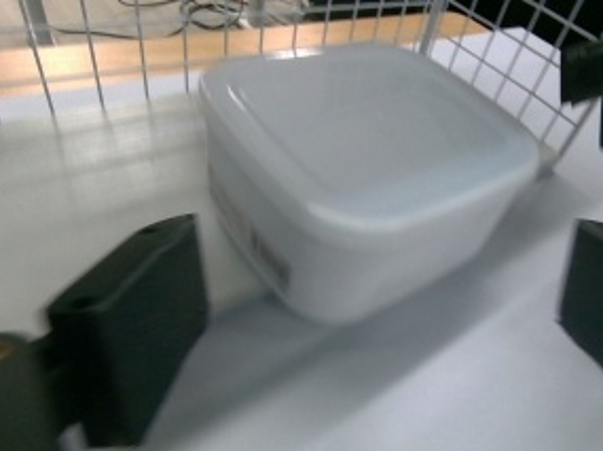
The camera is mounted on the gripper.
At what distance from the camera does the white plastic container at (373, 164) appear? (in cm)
16
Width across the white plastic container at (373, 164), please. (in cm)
14
